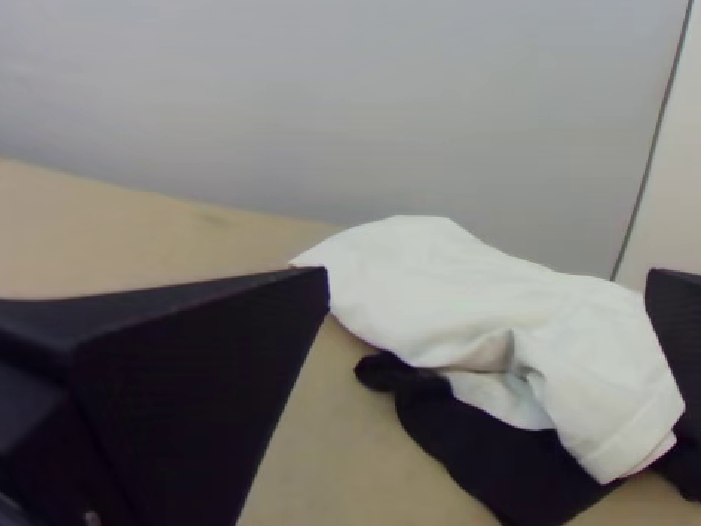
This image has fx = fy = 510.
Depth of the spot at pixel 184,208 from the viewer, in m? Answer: 0.523 m.
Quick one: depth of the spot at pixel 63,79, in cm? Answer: 53.0 cm.
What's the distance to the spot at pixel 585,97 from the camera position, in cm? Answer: 61.4 cm.
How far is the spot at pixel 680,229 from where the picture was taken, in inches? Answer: 28.2 in.
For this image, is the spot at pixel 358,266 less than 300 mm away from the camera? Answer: No.
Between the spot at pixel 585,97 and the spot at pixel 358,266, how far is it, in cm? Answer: 43.7 cm.
